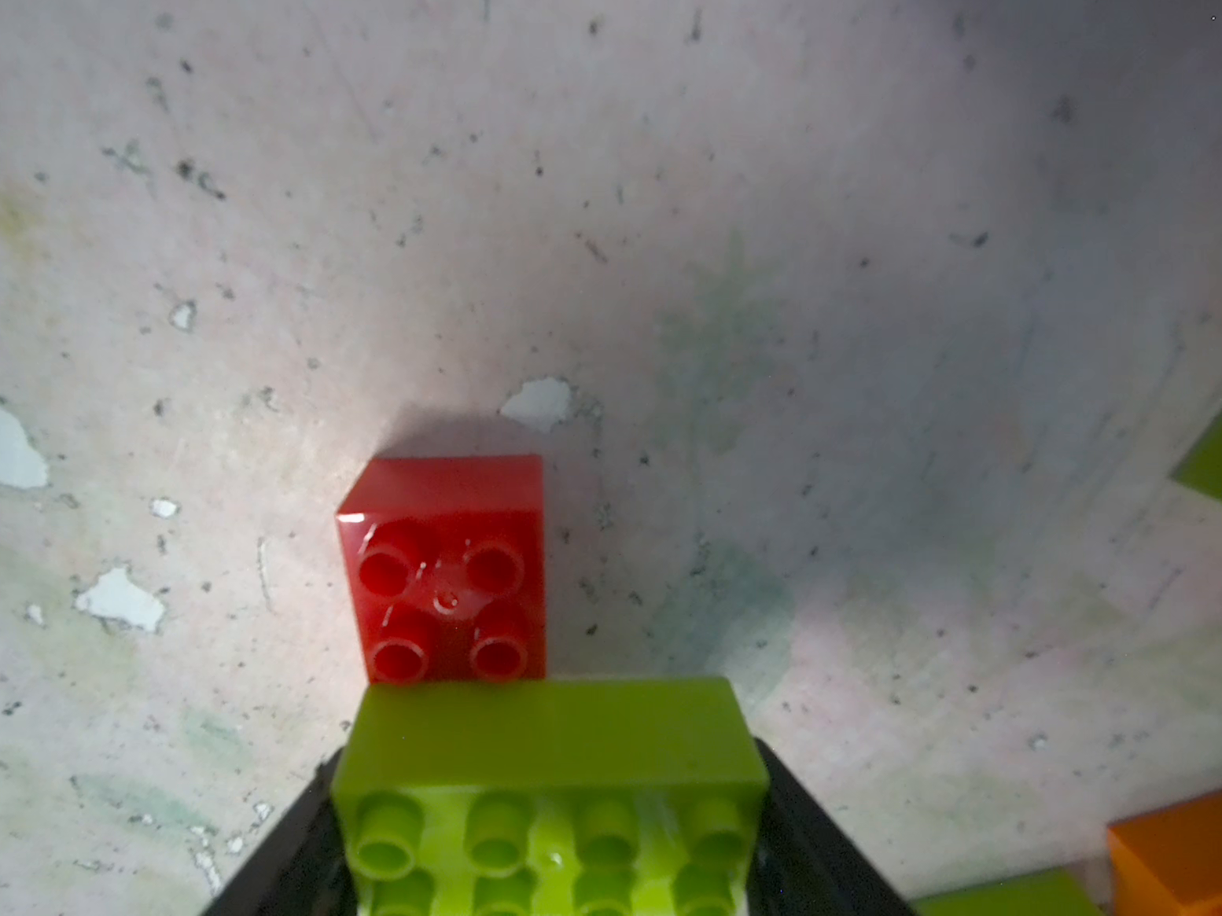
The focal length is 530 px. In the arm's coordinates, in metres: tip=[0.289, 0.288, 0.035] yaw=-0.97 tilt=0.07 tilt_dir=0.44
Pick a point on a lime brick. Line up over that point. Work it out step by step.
Lime brick: at (551, 776)
Going straight down, the gripper lands at: (539, 762)
Error right in the image ≈ 0.002 m
Error up in the image ≈ 0.021 m, ignoring height (the point only appears below the landing spot because of the viewpoint)
Image right, in the arm's axes = (cos(yaw), sin(yaw)) = (cos(-0.97), sin(-0.97)) = (0.565, -0.825)
Image up, in the arm's axes = (-sin(yaw), cos(yaw)) = (0.825, 0.565)
Move = error right · image right + error up · image up = 0.002 · (0.565, -0.825) + 0.021 · (0.825, 0.565) = (0.018, 0.010) m
Target = tip + move = (0.289, 0.288) + (0.018, 0.010) = (0.307, 0.298) m
Length of the move = √(0.018² + 0.010²) = 0.021 m
Lined up before moving (within 0.02 m)? 0.021 ≥ 0.02, so no
